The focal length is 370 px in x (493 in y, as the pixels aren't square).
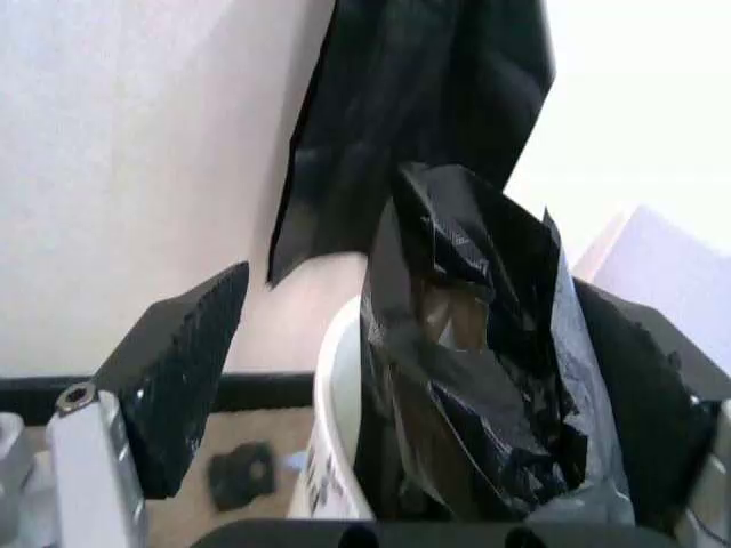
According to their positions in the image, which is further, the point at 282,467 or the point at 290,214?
the point at 282,467

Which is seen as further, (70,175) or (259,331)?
(259,331)

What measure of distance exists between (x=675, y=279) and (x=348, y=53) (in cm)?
73.9

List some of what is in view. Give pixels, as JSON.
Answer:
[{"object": "crumpled bag", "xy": [480, 343]}]

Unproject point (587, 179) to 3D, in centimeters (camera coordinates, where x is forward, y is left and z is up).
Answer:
(59.7, -36.1, 11.7)

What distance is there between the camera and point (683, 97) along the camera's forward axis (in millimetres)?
600

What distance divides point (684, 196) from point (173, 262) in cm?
87.1

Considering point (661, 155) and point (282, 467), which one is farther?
point (661, 155)

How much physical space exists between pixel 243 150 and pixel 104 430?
0.345 m

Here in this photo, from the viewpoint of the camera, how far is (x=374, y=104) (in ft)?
1.187

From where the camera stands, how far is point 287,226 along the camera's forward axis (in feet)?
1.245

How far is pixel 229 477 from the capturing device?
44.7cm

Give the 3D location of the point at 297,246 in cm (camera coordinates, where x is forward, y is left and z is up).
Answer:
(41.0, 7.4, 2.5)

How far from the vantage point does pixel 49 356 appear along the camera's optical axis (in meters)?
0.391

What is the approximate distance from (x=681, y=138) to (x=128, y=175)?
839 millimetres

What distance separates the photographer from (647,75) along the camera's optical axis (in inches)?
21.58

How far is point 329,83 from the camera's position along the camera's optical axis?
0.314m

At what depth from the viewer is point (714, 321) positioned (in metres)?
0.658
